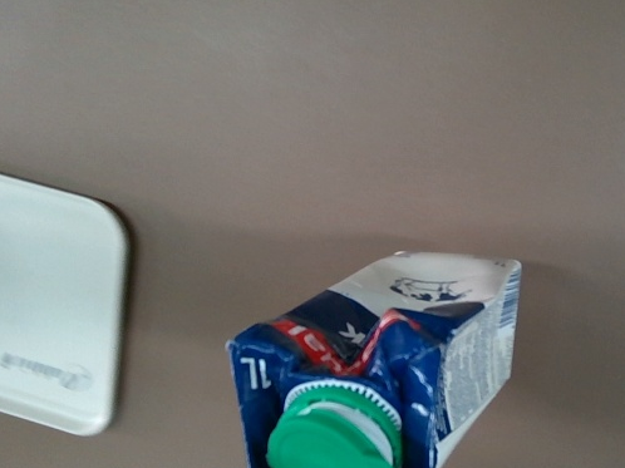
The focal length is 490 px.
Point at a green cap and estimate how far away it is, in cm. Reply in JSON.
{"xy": [325, 458], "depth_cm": 10.2}
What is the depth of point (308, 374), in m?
0.111
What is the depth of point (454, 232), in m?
0.348
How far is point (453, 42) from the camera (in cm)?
31.6
